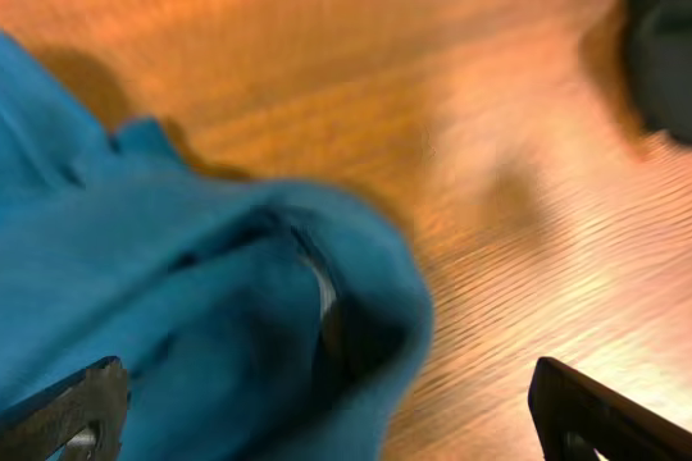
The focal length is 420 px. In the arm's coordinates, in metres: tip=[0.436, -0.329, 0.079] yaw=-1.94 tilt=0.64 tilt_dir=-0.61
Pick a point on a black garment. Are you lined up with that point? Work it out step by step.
Black garment: at (683, 33)
Going straight down, the gripper lands at: (294, 340)
Gap right in the image ~ 0.184 m
Gap up in the image ~ 0.148 m
Image right, in the arm's axes = (cos(yaw), sin(yaw)) = (cos(-1.94), sin(-1.94)) = (-0.361, -0.933)
Image up, in the arm's axes = (-sin(yaw), cos(yaw)) = (0.933, -0.361)
Move = gap right * image right + gap up * image up = 0.184 * (-0.361, -0.933) + 0.148 * (0.933, -0.361) = (0.072, -0.225) m
Goal = tip + move = (0.436, -0.329) + (0.072, -0.225) = (0.508, -0.554) m
Distance to move = sqrt(0.072**2 + (-0.225)**2) = 0.236 m
Lined up (within 0.02 m)? 0.236 >= 0.02, so no
